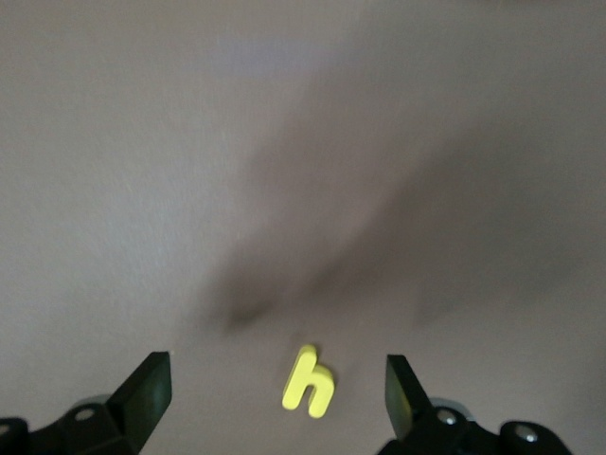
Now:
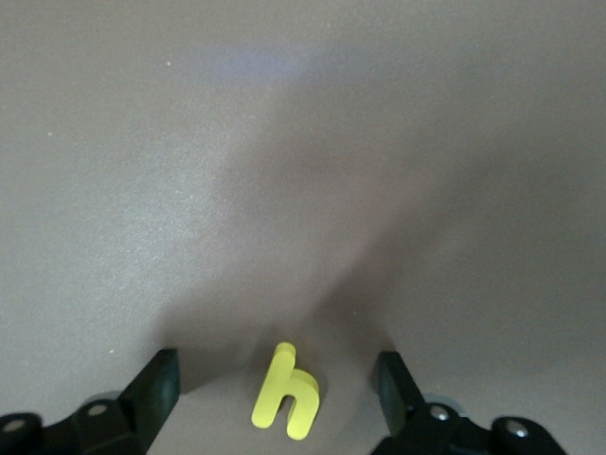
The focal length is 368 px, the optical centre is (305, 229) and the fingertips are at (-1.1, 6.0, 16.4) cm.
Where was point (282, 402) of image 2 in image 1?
[305, 390]
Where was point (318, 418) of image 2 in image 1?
[332, 402]
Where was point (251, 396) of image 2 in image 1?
[280, 385]
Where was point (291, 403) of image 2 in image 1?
[311, 391]
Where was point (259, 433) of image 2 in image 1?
[288, 413]
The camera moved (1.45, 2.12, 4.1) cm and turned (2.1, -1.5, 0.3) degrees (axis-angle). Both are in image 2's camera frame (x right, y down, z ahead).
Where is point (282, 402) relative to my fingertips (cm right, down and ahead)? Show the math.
In image 1: (305, 390)
Lens distortion: small
Without the rotation = (305, 390) rotated by (-2.1, 1.5, -0.3) degrees = (316, 406)
Parallax in x = 316 - 282 = 34 px
Pixels from centre = 316 - 305 = 11 px
Depth = (focal length * move right - pixels from centre * move ahead) / parallax = (368 * 1.45 - 11 * 4.1) / 34 = (533.6 - 45.1) / 34 = 488.5 / 34 = 14.4 cm
Right of the camera = (x - centre x) * depth / focal length = (282 - 305) * 14.4 / 368 = -0.9 cm
Down from the camera = (y - centre y) * depth / focal length = (402 - 229) * 14.4 / 368 = 6.8 cm
Offset = (right, down, depth) - fingertips = (-0.9, 6.8, 14.4) - (-1.1, 6.0, 16.4) = (0.2, 0.8, -2.0) cm
Between the fingers? yes
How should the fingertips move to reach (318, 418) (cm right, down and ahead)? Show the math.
In image 1: (332, 402)
Lens distortion: small
Without the rotation = (332, 402) rotated by (-2.1, 1.5, -0.3) degrees = (343, 419)
Parallax in x = 343 - 318 = 25 px
Pixels from centre = 343 - 305 = 38 px
Depth = (focal length * move right - pixels from centre * move ahead) / parallax = (368 * 1.45 - 38 * 4.1) / 25 = (533.6 - 155.8) / 25 = 377.8 / 25 = 15.1 cm
Right of the camera = (x - centre x) * depth / focal length = (318 - 305) * 15.1 / 368 = 0.5 cm
Down from the camera = (y - centre y) * depth / focal length = (418 - 229) * 15.1 / 368 = 7.8 cm
Offset = (right, down, depth) - fingertips = (0.5, 7.8, 15.1) - (-1.1, 6.0, 16.4) = (1.6, 1.8, -1.3) cm
Between the fingers? maybe
